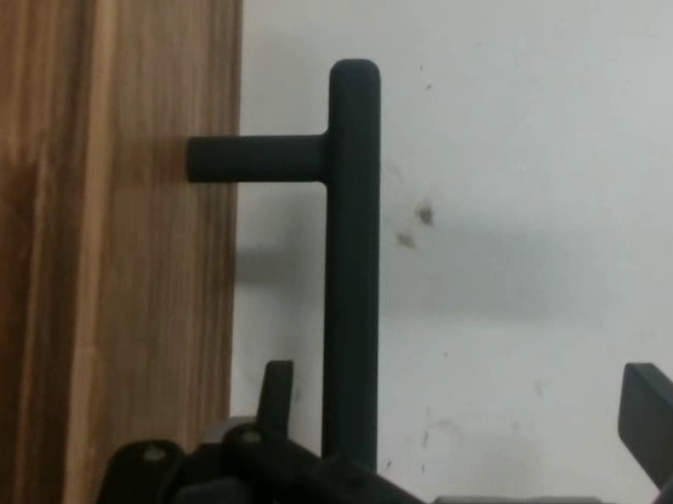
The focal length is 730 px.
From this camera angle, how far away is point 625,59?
273mm

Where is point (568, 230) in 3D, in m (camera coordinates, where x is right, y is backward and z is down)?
(0.084, -0.268, -0.008)

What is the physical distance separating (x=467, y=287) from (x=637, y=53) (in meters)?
0.107

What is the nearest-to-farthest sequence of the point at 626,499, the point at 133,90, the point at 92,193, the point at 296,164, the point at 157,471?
the point at 157,471 → the point at 92,193 → the point at 133,90 → the point at 296,164 → the point at 626,499

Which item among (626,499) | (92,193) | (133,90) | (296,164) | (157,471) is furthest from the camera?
(626,499)

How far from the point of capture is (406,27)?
28.4cm

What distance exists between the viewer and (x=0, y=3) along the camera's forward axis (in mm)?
139

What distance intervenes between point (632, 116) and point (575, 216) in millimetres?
42

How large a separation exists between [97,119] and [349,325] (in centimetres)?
8.8

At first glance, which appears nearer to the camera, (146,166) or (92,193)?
(92,193)

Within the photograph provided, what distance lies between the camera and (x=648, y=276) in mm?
262

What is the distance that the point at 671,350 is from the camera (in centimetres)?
25.8

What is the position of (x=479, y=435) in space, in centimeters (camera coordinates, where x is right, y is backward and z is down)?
(5.1, -26.2, 6.5)

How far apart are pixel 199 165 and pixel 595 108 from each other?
153 mm

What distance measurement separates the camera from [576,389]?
0.260m

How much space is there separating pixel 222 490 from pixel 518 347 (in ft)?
0.551

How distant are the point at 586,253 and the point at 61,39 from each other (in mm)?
196

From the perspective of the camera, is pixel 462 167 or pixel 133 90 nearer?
pixel 133 90

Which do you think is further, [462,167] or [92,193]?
[462,167]

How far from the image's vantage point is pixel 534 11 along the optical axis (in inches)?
10.99

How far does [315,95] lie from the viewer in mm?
286

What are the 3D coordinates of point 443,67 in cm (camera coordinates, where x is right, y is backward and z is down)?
(4.1, -28.1, -7.1)

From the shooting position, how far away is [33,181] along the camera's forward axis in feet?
0.442
